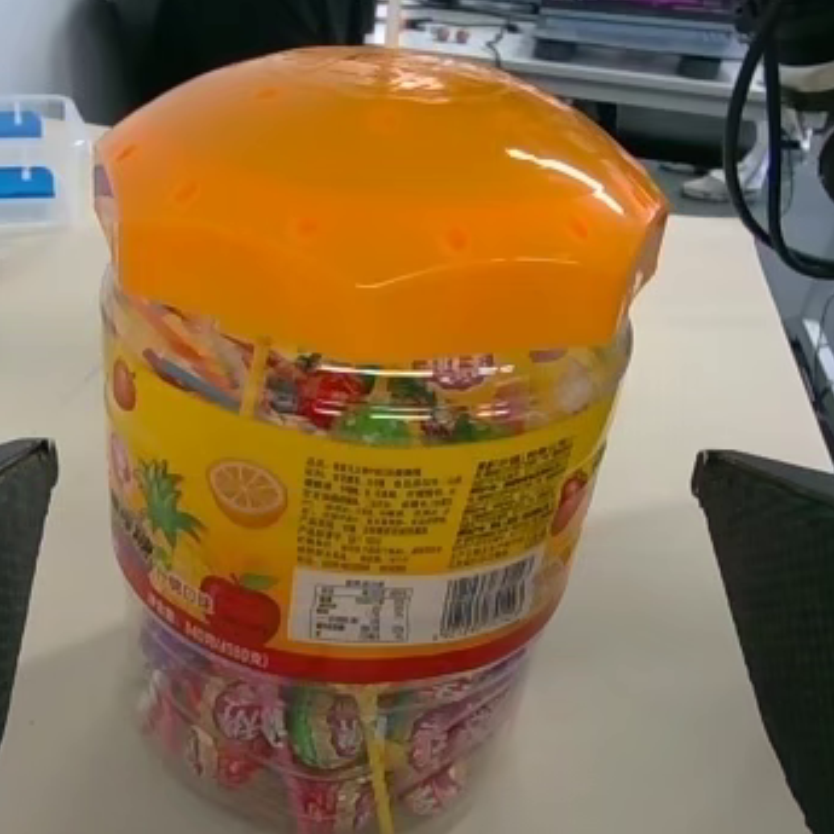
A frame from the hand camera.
sensor-to-jar distance (metres): 0.190
the jar_width (metres): 0.109
the jar real-world length (metres): 0.193
